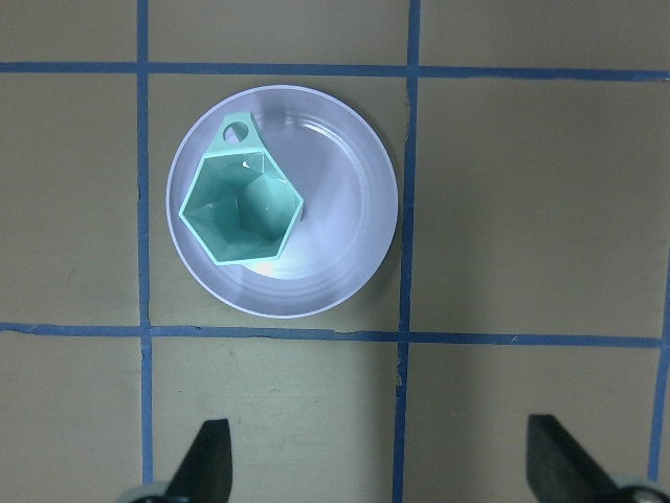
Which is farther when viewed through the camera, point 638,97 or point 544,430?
point 638,97

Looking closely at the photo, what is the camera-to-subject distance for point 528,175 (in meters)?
0.44

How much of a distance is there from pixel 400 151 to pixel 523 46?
14.2 centimetres

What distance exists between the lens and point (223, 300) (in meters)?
0.43

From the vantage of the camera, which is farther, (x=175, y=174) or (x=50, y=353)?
(x=50, y=353)

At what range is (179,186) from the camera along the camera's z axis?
0.43m

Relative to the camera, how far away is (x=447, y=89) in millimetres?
432

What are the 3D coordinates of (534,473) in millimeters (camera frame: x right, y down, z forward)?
(57, 65, 142)

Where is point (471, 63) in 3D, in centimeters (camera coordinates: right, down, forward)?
(11.7, -16.6, 43.0)

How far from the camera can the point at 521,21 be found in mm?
426

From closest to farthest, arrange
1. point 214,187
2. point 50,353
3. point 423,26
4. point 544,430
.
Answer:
point 544,430
point 214,187
point 423,26
point 50,353

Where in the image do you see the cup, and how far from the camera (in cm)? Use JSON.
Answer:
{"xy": [240, 205], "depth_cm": 44.2}

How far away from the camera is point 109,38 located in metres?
0.43

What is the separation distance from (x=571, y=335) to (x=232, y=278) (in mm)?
318

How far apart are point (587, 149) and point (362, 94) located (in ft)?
0.68

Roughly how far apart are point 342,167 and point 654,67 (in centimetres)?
29.0

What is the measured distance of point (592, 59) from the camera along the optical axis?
0.43m

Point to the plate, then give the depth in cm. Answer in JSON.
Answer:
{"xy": [347, 220], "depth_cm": 44.2}

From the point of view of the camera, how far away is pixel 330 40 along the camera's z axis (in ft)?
1.41
